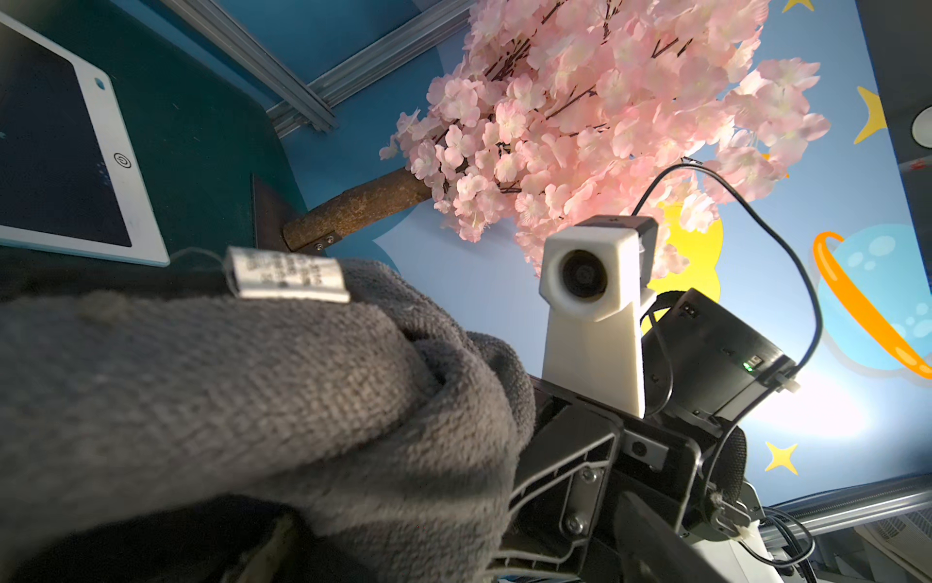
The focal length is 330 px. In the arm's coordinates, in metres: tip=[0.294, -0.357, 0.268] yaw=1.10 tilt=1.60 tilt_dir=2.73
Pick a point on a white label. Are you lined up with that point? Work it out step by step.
White label: pixel (287, 278)
Going straight down, the gripper lands: below the image
Error right in the image ≈ -0.073 m
Error up in the image ≈ -0.006 m (measured parallel to the ground, though from here the point appears above the landing spot)
Image right, in the arm's axes = (cos(yaw), sin(yaw)) = (cos(1.10), sin(1.10)) = (0.454, 0.891)
Image up, in the arm's axes = (-sin(yaw), cos(yaw)) = (-0.891, 0.454)
Move = error right × image right + error up × image up = -0.073 × (0.454, 0.891) + (-0.006) × (-0.891, 0.454) = (-0.028, -0.068) m
Target = tip + move = (0.294, -0.357) + (-0.028, -0.068) = (0.266, -0.425) m
Length of the move = √((-0.028)² + (-0.068)²) = 0.074 m
Lined up (within 0.02 m)? 0.074 ≥ 0.02, so no
